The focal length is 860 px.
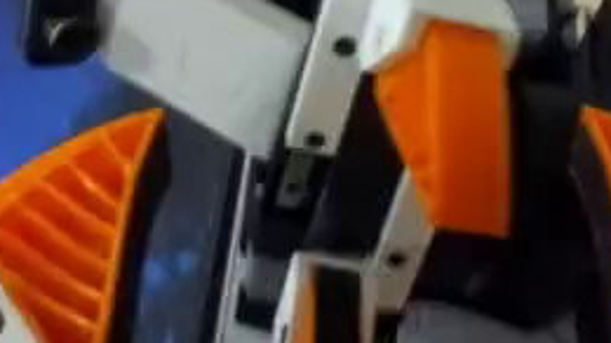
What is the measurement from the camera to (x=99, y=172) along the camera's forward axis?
0.15 metres

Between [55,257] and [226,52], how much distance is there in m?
0.19

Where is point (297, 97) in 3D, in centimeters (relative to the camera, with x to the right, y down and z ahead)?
(-0.3, -2.6, 29.7)

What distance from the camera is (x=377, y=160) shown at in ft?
1.00

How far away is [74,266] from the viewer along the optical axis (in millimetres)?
132

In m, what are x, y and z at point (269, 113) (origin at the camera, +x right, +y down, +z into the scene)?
(-0.013, -0.021, 0.315)

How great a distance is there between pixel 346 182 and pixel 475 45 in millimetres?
107

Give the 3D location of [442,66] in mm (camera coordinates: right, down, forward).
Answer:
(34, -26, 208)

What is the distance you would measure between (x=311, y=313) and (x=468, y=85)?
12.8cm

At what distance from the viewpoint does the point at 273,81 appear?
0.31 meters

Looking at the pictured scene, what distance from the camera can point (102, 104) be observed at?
5.483 feet

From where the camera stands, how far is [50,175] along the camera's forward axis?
0.489 feet

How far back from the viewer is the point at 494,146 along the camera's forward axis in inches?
7.81

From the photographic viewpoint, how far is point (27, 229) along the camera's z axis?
139 millimetres

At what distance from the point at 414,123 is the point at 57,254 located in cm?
10.8

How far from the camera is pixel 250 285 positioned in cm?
33.7
